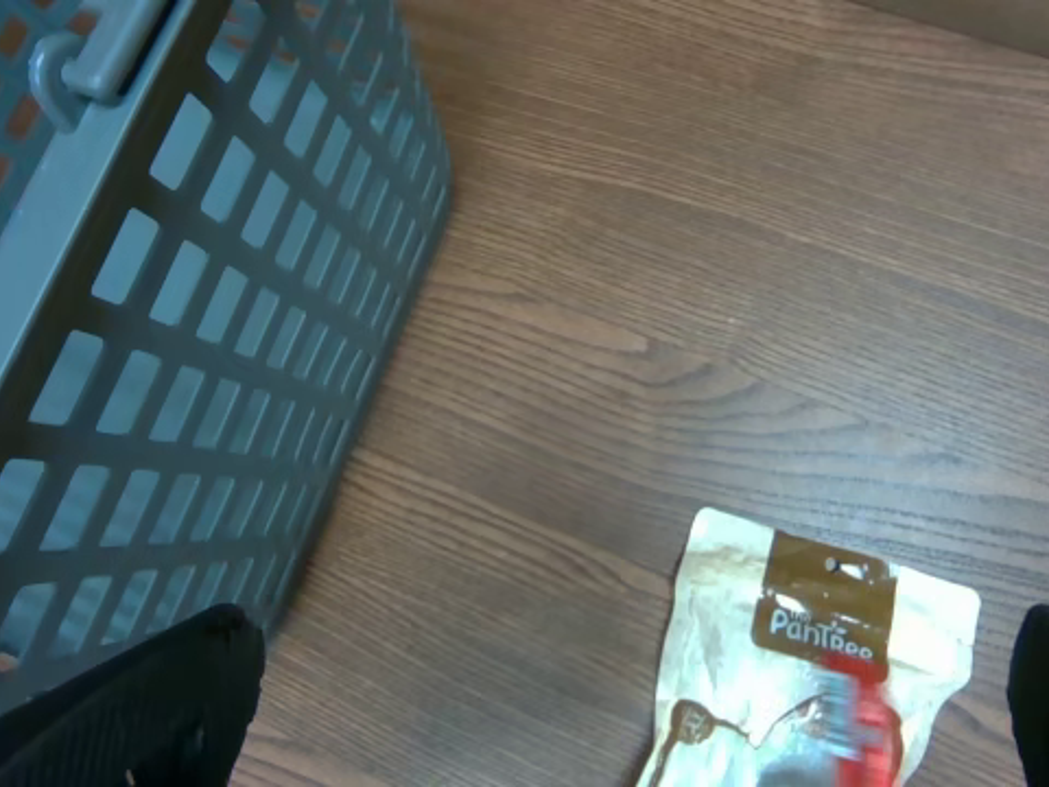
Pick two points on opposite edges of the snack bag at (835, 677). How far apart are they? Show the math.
Actual span ≈ 14.7 cm
Opposite edges: (666, 646), (945, 698)
Span in pixels = √((945 - 666)² + (698 - 646)²) = 284 px
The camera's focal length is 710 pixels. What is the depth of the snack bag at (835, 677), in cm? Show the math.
Distance from the camera = focal length · actual span / span in pixels = 710 · 14.7 / 284 = 36.8 cm
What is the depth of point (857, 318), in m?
0.41
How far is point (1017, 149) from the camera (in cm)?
42.5
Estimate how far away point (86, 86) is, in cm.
15.2
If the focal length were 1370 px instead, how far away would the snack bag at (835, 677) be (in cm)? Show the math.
Distance from the camera = focal length · actual span / span in pixels = 1370 · 14.7 / 284 = 70.9 cm
